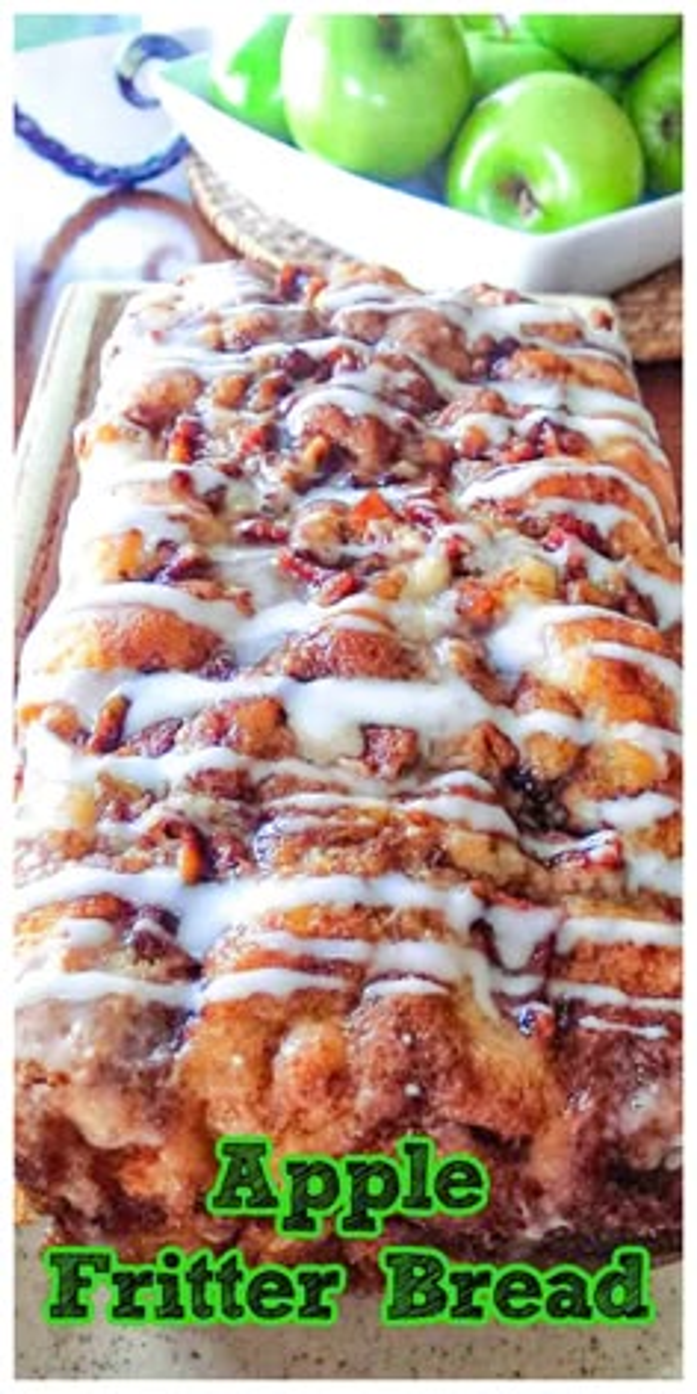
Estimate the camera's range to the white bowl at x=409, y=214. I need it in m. 1.120 m
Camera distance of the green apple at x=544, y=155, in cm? 111.0 cm
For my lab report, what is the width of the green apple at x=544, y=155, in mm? 76 mm
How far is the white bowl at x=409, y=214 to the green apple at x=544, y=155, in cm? 5.8 cm
